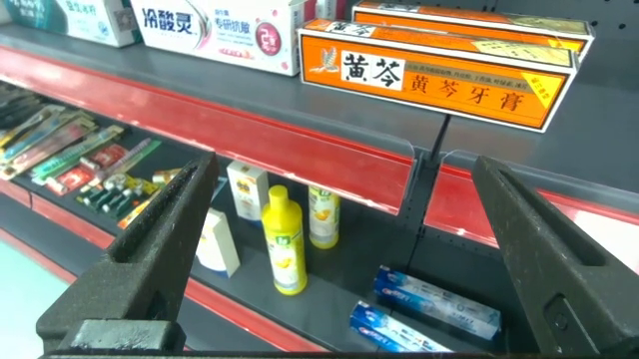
- Which way should the orange box near 555,33 slide to reach the farther side edge of the photo, right or left?
- Left
- If someone looks at a mirrored copy of this photo, which side, right or left, should they search for the orange box near 555,33?
- Left
